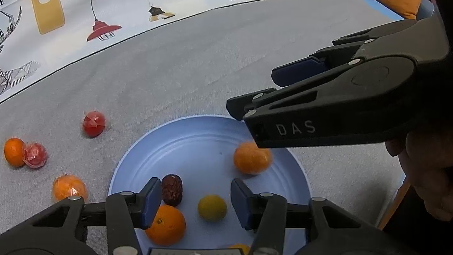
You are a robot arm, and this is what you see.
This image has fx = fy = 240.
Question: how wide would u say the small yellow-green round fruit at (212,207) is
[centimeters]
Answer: 2.9

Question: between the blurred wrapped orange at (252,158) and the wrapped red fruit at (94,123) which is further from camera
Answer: wrapped red fruit

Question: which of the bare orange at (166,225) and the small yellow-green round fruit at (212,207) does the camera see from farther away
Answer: small yellow-green round fruit

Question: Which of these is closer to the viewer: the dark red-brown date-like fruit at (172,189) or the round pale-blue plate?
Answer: dark red-brown date-like fruit

